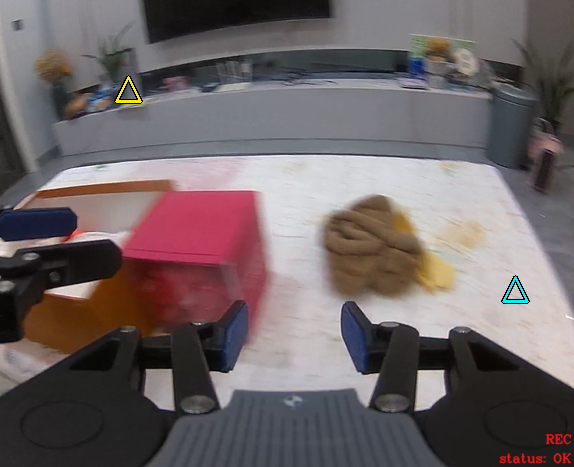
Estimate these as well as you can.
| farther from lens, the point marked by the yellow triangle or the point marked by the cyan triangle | The point marked by the yellow triangle. |
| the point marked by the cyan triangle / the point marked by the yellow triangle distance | 2.34 meters. |
